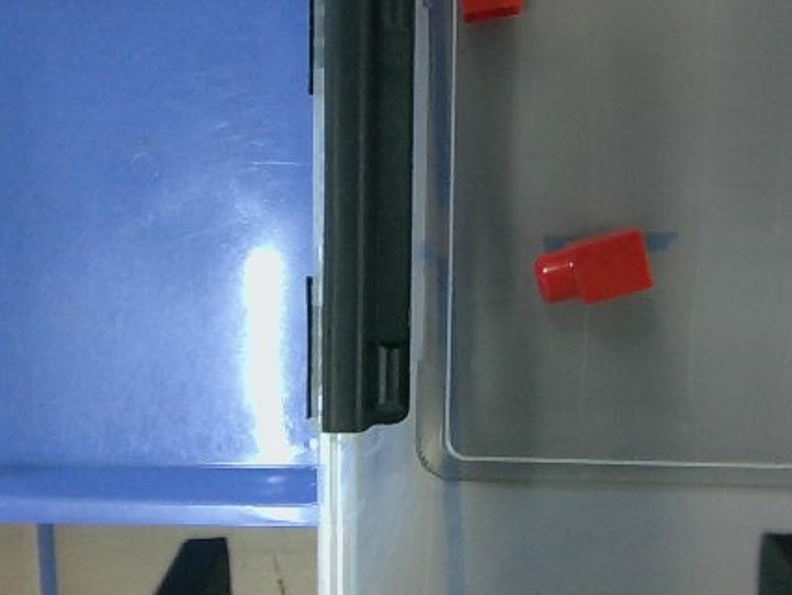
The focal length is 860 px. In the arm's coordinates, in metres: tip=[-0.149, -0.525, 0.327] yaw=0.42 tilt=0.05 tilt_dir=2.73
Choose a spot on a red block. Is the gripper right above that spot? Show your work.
Red block: pixel (600, 267)
Where the gripper would land: (477, 297)
Error right in the picture ≈ 0.063 m
Error up in the picture ≈ 0.020 m
Picture right, in the arm's axes = (cos(yaw), sin(yaw)) = (cos(0.42), sin(0.42)) = (0.913, 0.408)
Picture up, in the arm's axes = (-sin(yaw), cos(yaw)) = (-0.408, 0.913)
Move = error right × picture right + error up × picture up = 0.063 × (0.913, 0.408) + 0.020 × (-0.408, 0.913) = (0.049, 0.044) m
New position = tip + move = (-0.149, -0.525) + (0.049, 0.044) = (-0.100, -0.481) m
Length of the move = √(0.049² + 0.044²) = 0.066 m
Lined up (within 0.02 m)? 0.066 ≥ 0.02, so no
